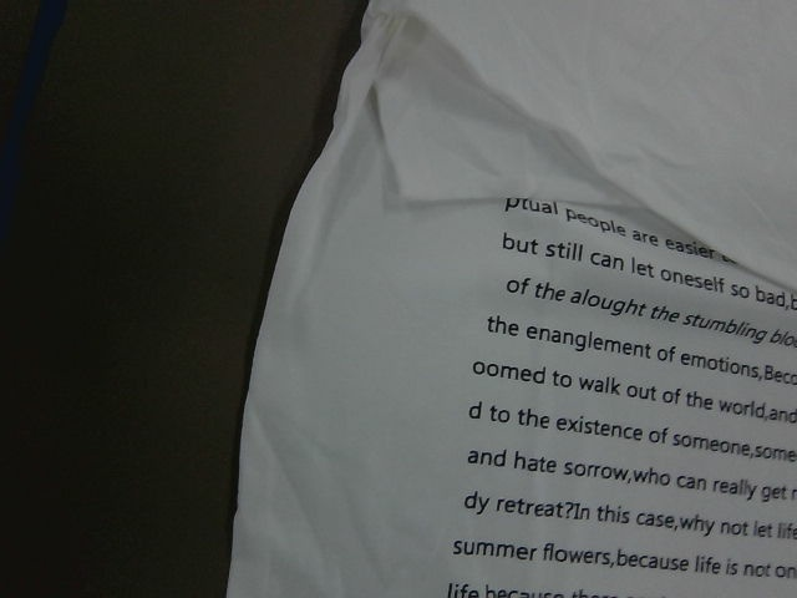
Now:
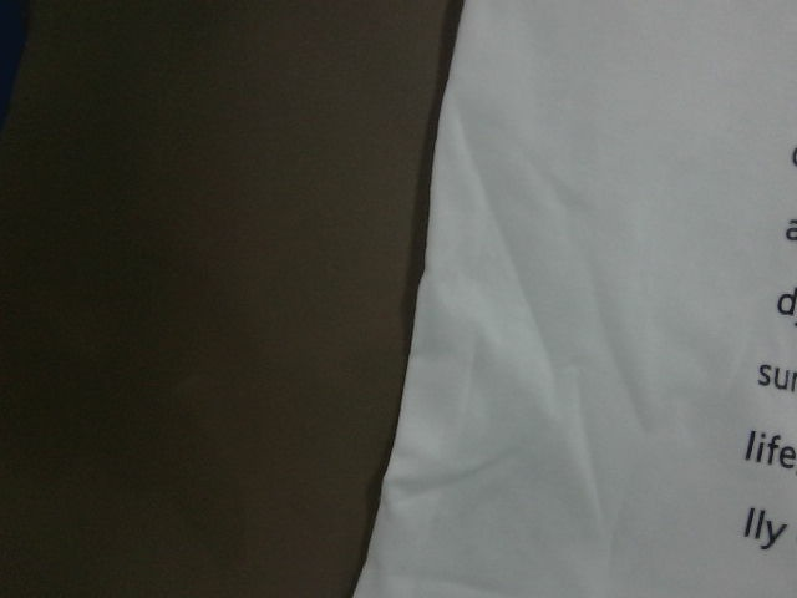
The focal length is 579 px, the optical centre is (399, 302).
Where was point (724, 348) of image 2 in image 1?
[431, 533]
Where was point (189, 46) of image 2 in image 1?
[77, 382]
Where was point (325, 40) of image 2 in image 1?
[168, 370]
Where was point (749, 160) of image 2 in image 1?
[441, 416]
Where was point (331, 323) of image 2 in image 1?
[178, 548]
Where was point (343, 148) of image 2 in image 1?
[181, 437]
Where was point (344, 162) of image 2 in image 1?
[182, 446]
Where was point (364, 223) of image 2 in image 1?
[197, 483]
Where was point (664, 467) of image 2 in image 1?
out of view
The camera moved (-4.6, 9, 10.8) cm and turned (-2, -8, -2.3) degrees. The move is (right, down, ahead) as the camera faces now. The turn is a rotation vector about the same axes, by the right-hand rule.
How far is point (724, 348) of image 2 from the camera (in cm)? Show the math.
Same point in image 1: (431, 533)
Lens distortion: small
Without the rotation = (431, 533) rotated by (2, 8, 2.3) degrees = (503, 516)
Parallax in x = 503 - 724 = -221 px
Pixels from centre = 503 - 399 = 104 px
Depth = (focal length × move right - pixels from centre × move ahead) / parallax = (579 × (-4.6) - 104 × 10.8) / (-221) = (-2663.4 - 1123.2) / (-221) = -3786.6 / (-221) = 17.1 cm
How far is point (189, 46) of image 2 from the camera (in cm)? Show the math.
Same point in image 1: (77, 382)
Lens distortion: small
Without the rotation = (77, 382) rotated by (2, 8, 2.3) degrees = (174, 347)
Parallax in y = 347 - 46 = 301 px
Pixels from centre = 347 - 302 = 45 px
Depth = (focal length × move down - pixels from centre × move ahead) / parallax = (579 × 9 - 45 × 10.8) / 301 = (5211 - 486) / 301 = 4725 / 301 = 15.7 cm
